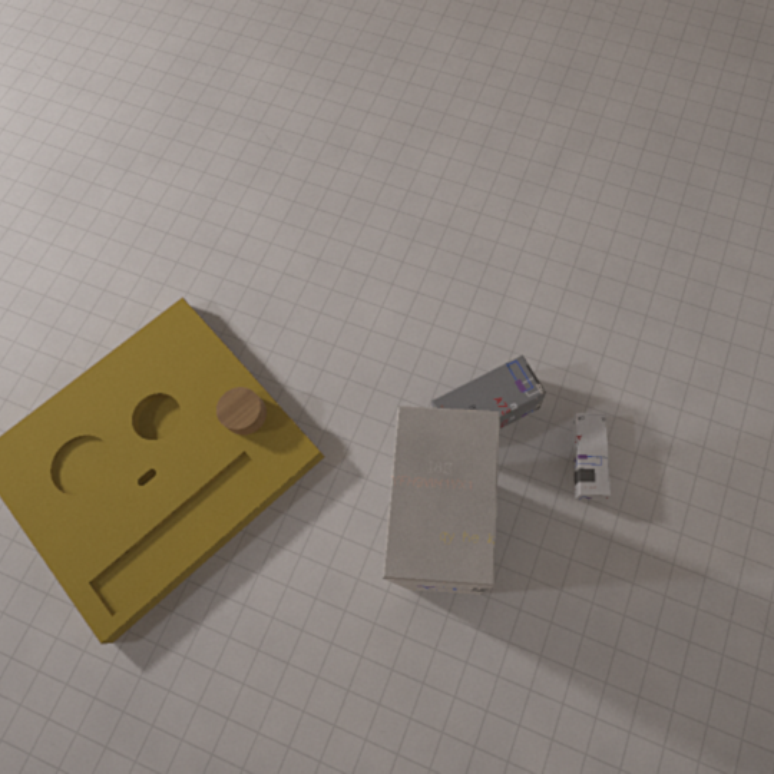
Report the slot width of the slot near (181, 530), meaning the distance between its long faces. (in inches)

around 1.1 inches

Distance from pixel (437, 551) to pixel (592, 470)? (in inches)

around 7.0 inches

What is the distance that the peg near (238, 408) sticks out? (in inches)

around 0.6 inches

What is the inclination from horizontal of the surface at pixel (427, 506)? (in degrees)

around 0°

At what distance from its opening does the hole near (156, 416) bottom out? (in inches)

around 0.4 inches

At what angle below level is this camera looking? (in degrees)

around 70°

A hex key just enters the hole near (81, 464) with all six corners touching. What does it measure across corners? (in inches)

around 1.6 inches

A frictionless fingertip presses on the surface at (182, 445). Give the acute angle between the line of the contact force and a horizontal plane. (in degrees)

around 90°

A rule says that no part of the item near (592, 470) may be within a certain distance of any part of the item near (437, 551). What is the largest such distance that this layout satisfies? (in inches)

around 2.4 inches

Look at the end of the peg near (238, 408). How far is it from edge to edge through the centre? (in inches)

around 1.1 inches

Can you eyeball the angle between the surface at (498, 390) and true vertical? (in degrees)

around 90°

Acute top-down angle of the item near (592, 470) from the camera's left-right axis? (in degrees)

around 86°

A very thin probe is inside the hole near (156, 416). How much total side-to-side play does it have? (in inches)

around 1.3 inches

